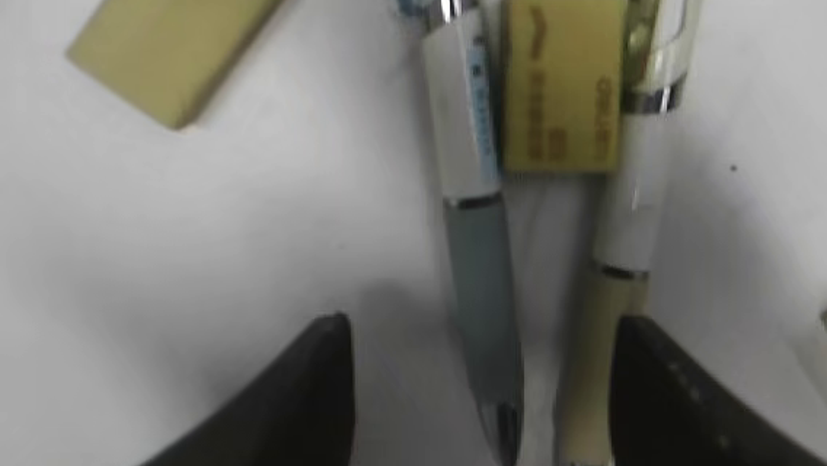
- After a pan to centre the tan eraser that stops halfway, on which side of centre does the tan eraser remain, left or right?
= right
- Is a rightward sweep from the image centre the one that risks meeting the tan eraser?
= yes
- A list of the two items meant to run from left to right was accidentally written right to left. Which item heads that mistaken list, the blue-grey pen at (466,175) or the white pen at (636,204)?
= the white pen
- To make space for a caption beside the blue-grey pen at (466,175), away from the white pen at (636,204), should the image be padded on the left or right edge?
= left
